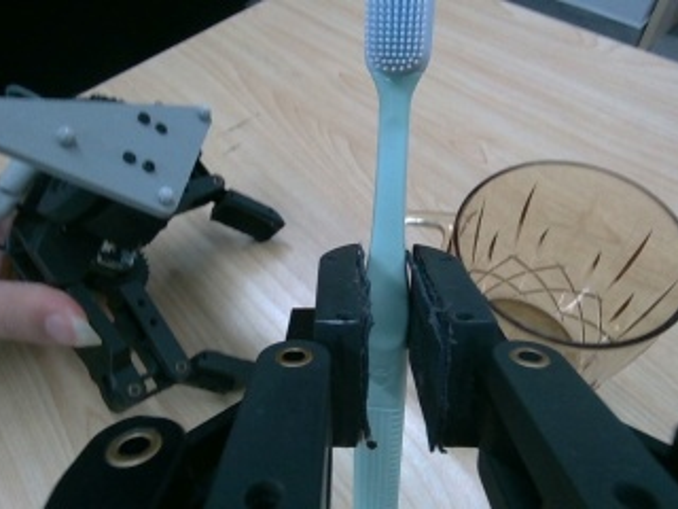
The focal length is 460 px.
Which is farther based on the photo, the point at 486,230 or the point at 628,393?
the point at 628,393

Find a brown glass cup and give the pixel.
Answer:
(579, 264)

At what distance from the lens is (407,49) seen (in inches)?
3.77

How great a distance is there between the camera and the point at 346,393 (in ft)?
0.258

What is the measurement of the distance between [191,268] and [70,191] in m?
0.131

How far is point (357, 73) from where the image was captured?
1.295 ft

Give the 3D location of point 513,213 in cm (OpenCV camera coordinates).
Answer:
(7.4, -1.8, 19.4)

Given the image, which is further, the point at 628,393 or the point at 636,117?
the point at 636,117

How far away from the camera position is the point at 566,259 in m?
0.207

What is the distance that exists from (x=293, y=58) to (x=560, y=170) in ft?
1.015

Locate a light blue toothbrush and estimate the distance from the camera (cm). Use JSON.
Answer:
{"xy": [386, 191], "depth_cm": 10.3}

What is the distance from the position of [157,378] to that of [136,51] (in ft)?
4.567

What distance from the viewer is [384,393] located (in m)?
0.099

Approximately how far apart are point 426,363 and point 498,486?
25 millimetres

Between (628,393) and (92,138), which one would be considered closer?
(92,138)

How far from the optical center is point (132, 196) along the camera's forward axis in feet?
0.518

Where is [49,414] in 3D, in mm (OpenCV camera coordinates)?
(-152, 84, 243)

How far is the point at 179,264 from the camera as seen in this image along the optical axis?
29.3cm

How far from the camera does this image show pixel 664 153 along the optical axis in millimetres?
305
